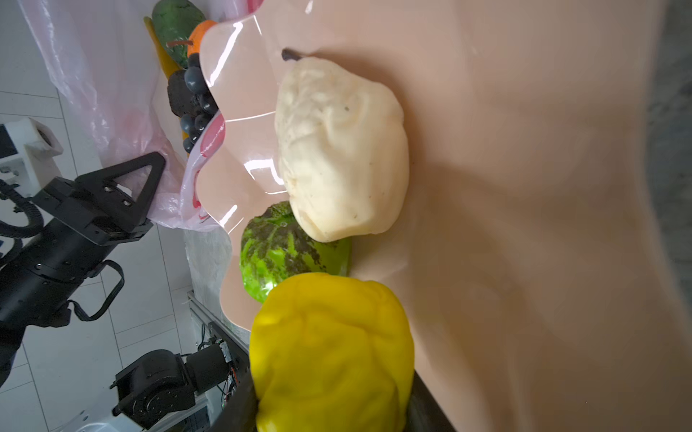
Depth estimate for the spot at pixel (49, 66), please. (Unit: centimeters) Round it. About 22 cm
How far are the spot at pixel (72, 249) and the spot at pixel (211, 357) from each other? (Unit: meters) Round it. About 0.26 m
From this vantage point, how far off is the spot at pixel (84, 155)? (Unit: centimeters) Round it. About 55 cm
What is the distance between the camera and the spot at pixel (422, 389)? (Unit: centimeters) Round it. About 7 cm
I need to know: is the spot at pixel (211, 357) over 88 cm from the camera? No
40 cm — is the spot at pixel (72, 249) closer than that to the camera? Yes
